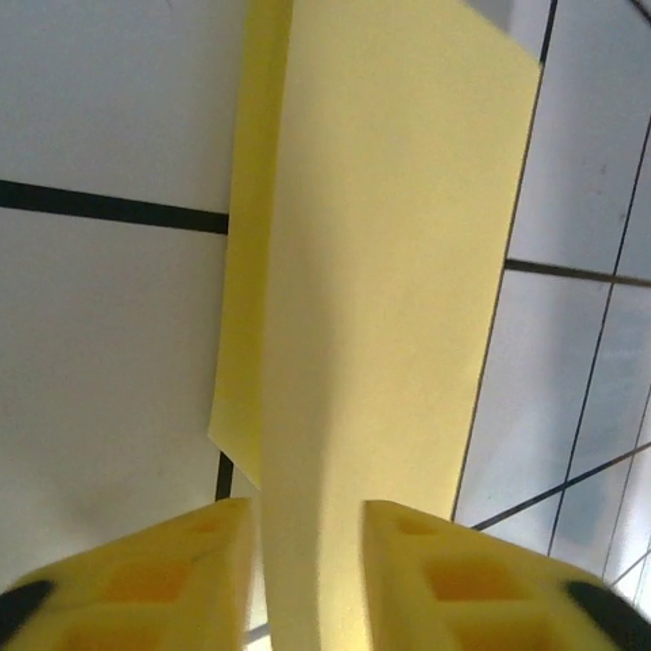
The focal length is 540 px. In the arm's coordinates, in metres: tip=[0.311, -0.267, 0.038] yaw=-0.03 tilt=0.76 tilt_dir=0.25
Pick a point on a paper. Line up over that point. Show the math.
Paper: at (380, 271)
Where the gripper would land: (213, 462)
Error right in the image: about 0.050 m
Error up in the image: about 0.036 m
Image right, in the arm's axes = (cos(yaw), sin(yaw)) = (cos(-0.03), sin(-0.03)) = (1.000, -0.030)
Image up, in the arm's axes = (-sin(yaw), cos(yaw)) = (0.030, 1.000)
Move = error right * image right + error up * image up = 0.050 * (1.000, -0.030) + 0.036 * (0.030, 1.000) = (0.051, 0.034) m
New position = tip + move = (0.311, -0.267) + (0.051, 0.034) = (0.362, -0.233) m
Distance to move = sqrt(0.051^2 + 0.034^2) = 0.061 m
Lined up before moving (within 0.02 m)? 0.061 >= 0.02, so no
